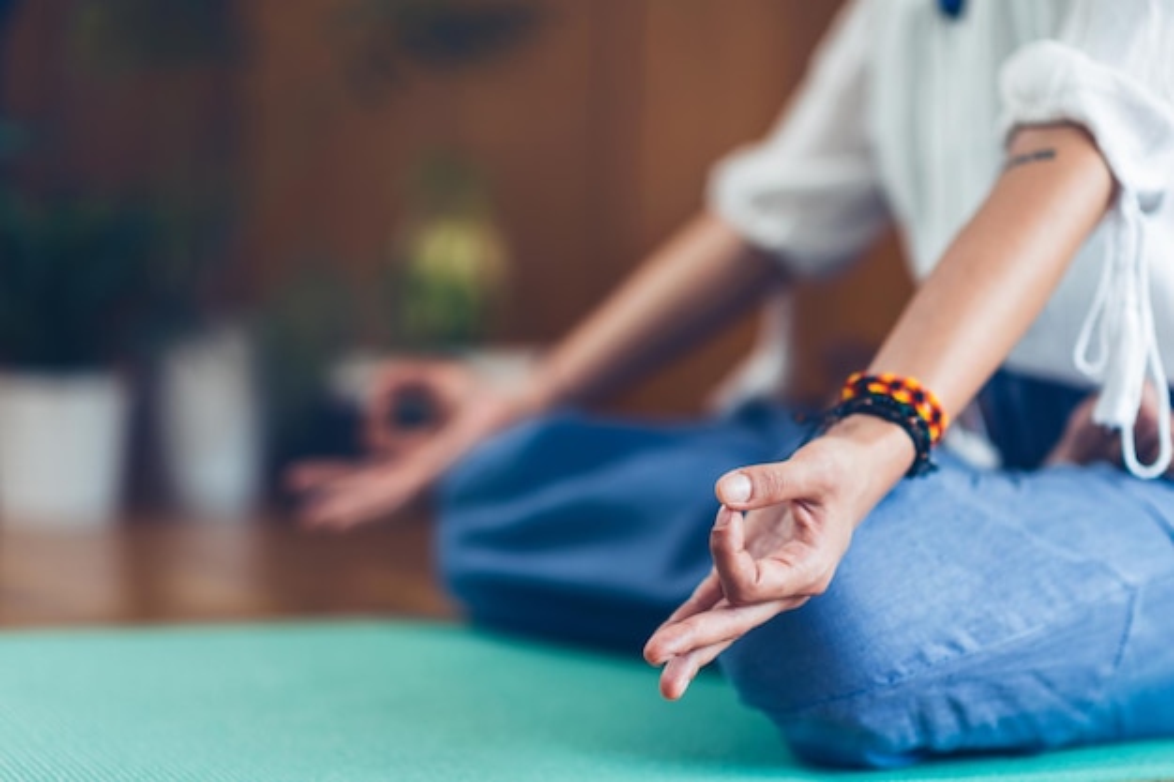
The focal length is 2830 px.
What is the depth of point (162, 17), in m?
3.491
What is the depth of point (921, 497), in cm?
158.5
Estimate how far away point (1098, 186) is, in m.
1.604
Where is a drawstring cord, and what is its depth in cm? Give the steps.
Position in the image: (1126, 340)
Edge pixels: (1122, 194), (1137, 475)
Span in pixels = sqrt((1137 - 1122)^2 + (475 - 194)^2) = 281 px
True span ≈ 16.1 cm
Distance from the camera = focal length * true span / span in pixels = 2830 * 16.1 / 281 = 162.1 cm
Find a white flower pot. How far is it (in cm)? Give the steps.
Position in the image: (212, 426)
Edge pixels: (209, 332), (216, 518)
Span in pixels = sqrt((216 - 209)^2 + (518 - 332)^2) = 186 px
True span ≈ 23.0 cm
Distance from the camera = focal length * true span / span in pixels = 2830 * 23.0 / 186 = 349.9 cm
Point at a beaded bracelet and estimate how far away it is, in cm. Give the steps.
Position in the image: (895, 411)
Edge pixels: (844, 385), (940, 436)
Span in pixels = sqrt((940 - 844)^2 + (436 - 385)^2) = 109 px
True span ≈ 5.9 cm
Distance from the camera = focal length * true span / span in pixels = 2830 * 5.9 / 109 = 153.2 cm
